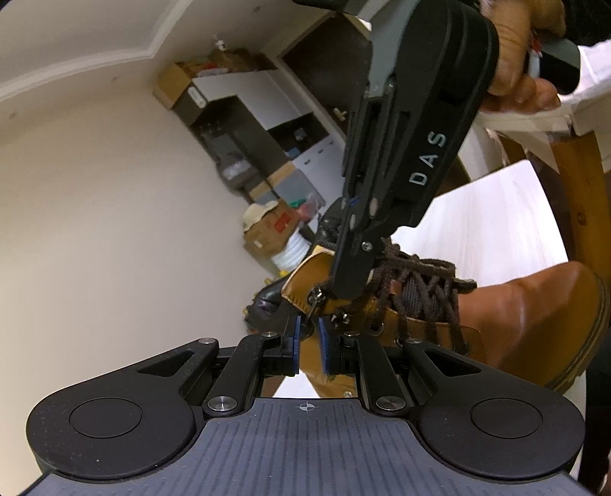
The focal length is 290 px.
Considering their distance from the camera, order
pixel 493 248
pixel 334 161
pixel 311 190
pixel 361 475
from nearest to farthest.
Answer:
1. pixel 361 475
2. pixel 493 248
3. pixel 311 190
4. pixel 334 161

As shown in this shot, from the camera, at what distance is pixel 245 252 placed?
2.286m

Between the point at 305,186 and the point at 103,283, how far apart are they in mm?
1874

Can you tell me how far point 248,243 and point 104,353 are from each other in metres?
1.352

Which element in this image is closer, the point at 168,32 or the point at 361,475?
the point at 361,475

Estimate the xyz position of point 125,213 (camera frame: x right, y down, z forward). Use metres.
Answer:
(-1.198, -0.261, 1.624)

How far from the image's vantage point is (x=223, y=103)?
2285 millimetres

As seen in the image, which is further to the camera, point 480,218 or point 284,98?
point 284,98

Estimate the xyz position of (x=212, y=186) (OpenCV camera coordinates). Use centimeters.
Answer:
(-77.3, -55.2, 225.8)

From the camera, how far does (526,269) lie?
0.776ft

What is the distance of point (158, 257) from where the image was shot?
5.664 feet

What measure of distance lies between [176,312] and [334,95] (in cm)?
301.5

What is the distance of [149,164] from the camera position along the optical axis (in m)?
1.861

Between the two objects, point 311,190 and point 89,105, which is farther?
point 311,190

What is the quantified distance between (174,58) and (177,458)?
2.903 meters

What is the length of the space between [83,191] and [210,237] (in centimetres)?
103.1

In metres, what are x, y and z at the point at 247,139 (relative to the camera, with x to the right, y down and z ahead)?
(-0.546, -1.064, 2.517)

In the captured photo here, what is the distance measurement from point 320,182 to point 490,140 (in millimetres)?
1649

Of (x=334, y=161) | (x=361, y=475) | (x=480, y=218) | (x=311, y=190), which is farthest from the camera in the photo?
(x=334, y=161)

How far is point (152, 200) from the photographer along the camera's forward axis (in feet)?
5.933

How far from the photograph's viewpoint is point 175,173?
2019 millimetres

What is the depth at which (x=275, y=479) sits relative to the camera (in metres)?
0.040

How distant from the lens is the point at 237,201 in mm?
2409
